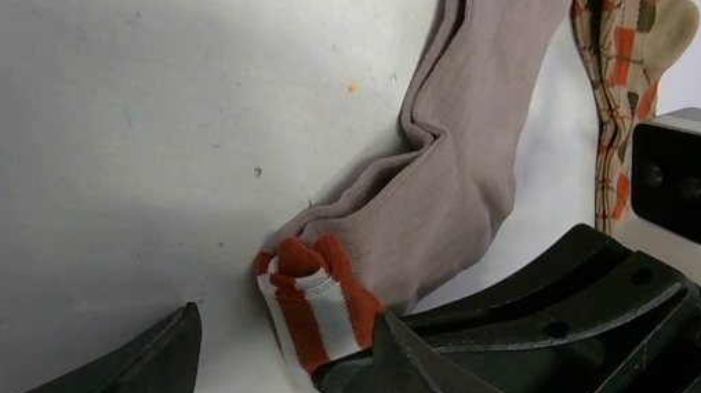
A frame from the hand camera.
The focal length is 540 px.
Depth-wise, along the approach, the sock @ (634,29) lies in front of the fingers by 21 centimetres.
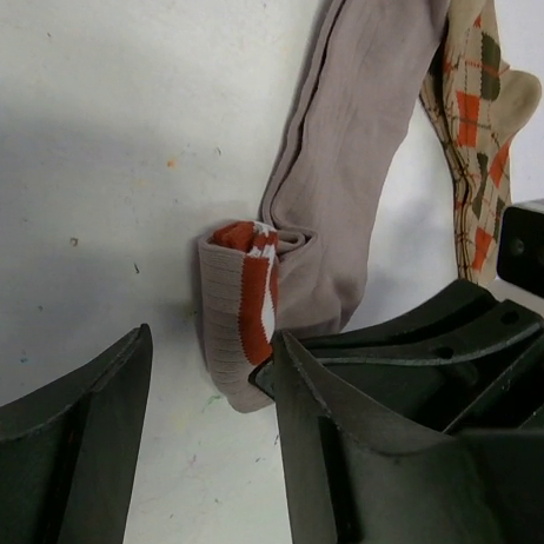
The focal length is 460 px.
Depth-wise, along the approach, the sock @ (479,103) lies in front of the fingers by 20 centimetres.
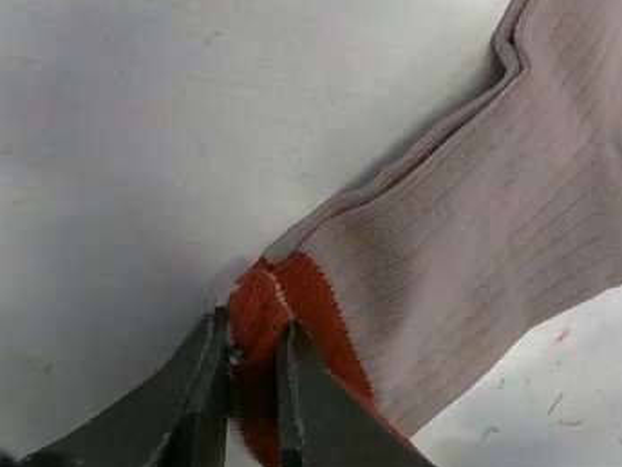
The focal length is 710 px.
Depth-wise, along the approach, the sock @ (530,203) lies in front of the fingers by 5 centimetres.
